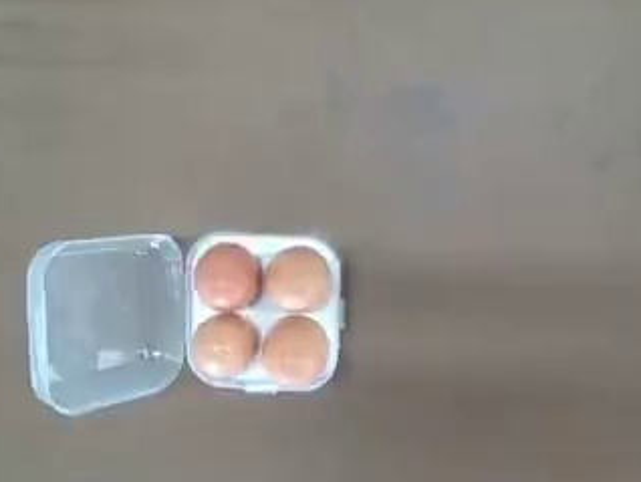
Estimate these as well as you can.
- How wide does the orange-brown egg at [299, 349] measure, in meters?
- Best guess: 0.045 m.
